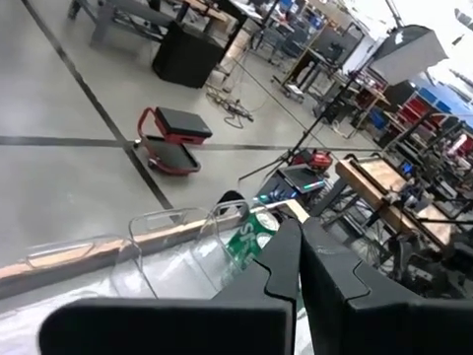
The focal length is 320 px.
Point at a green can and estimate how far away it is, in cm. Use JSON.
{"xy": [253, 235], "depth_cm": 59.6}
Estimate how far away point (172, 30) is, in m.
3.28
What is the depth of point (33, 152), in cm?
173.2
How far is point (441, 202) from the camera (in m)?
2.38
